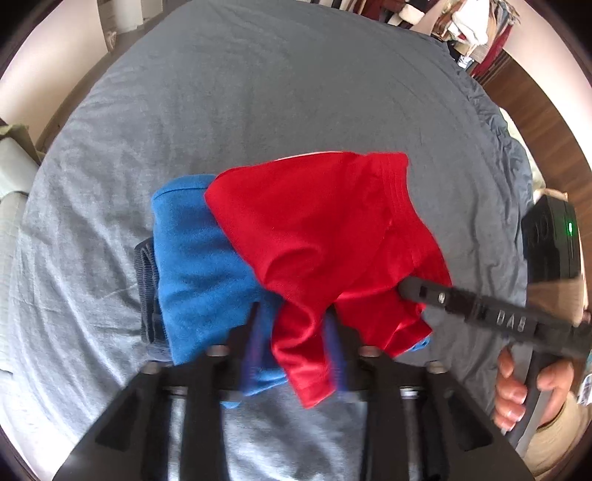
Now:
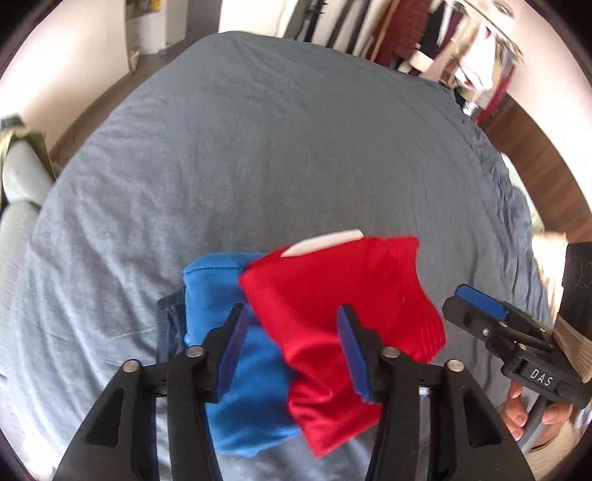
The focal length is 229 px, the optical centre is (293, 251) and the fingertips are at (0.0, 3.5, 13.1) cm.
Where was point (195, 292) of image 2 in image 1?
[161, 217]
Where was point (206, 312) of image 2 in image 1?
[172, 236]
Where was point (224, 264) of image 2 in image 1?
[191, 185]
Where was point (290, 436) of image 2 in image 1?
[276, 383]
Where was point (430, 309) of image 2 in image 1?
[424, 234]
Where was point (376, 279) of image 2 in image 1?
[356, 197]
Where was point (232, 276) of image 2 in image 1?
[199, 196]
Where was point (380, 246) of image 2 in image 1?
[360, 161]
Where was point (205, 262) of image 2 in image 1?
[172, 185]
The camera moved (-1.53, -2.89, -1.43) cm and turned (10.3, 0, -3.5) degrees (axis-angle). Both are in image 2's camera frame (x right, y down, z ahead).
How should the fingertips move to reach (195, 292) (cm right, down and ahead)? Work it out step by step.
Match in image 1: (161, 217)
Lens distortion: too large to triangulate
Depth by eye ~ 13.7 cm
Right of the camera ~ -6.4 cm
Down from the camera ~ 2.6 cm
Offset = (right, down, depth) - fingertips = (-6.4, 2.6, 13.7) - (0.0, 3.5, 13.1) = (-6.4, -0.9, 0.6) cm
Between the fingers? no
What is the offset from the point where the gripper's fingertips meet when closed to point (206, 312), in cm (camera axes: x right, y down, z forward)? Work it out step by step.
Match in image 1: (172, 236)
Lens distortion: too large to triangulate
Depth by eye ~ 13.3 cm
Right of the camera ~ -5.5 cm
Down from the camera ~ 3.8 cm
Offset = (right, down, depth) - fingertips = (-5.5, 3.8, 13.3) - (0.0, 3.5, 13.1) = (-5.5, 0.3, 0.2) cm
Between the fingers? no
